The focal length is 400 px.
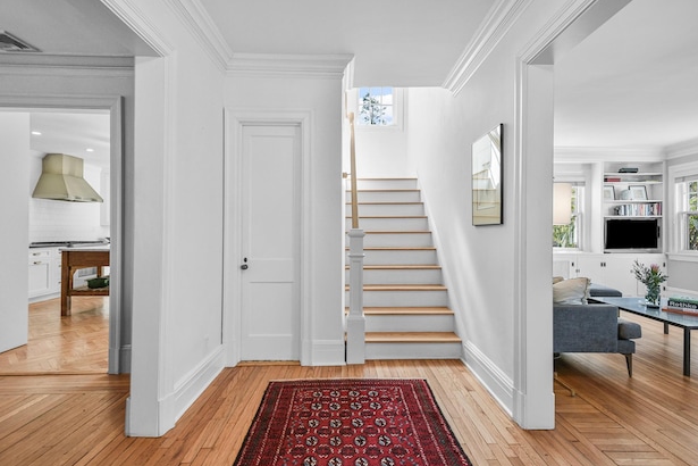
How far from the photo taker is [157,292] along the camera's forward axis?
2272 millimetres

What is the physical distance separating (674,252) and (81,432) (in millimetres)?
8613

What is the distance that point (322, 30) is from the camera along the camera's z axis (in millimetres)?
2900

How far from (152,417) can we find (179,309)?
2.03 feet

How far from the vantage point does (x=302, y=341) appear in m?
3.39

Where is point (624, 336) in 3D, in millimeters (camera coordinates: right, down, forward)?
(2199, 828, 3129)

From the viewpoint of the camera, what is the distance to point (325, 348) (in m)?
3.39

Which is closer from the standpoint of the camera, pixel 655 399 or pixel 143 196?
pixel 143 196

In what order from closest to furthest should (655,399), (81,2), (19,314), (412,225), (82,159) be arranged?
(81,2), (655,399), (19,314), (412,225), (82,159)

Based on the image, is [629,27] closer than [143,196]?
No

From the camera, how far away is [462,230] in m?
3.61

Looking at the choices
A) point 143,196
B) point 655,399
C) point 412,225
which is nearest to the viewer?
point 143,196

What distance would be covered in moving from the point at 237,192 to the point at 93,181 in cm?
651

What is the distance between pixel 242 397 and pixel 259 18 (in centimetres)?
263

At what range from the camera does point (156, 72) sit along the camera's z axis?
229 cm

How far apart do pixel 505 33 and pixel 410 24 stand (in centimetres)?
65

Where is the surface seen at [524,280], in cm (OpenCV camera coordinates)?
(103, 28, 230)

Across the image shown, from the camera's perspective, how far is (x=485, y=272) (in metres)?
3.04

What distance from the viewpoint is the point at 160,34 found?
87.0 inches

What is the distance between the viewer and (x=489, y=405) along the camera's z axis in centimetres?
263

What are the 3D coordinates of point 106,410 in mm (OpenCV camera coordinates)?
(-1568, 1147, 2582)

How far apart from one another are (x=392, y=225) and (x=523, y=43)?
305 cm

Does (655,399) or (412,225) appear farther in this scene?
(412,225)
